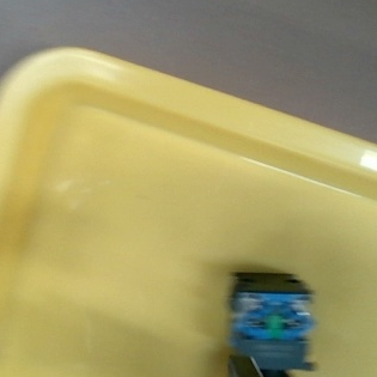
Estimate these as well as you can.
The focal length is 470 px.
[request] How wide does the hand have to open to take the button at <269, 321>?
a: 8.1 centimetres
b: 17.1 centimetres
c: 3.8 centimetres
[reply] c: 3.8 centimetres
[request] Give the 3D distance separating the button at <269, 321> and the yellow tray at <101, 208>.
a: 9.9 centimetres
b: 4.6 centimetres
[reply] a: 9.9 centimetres
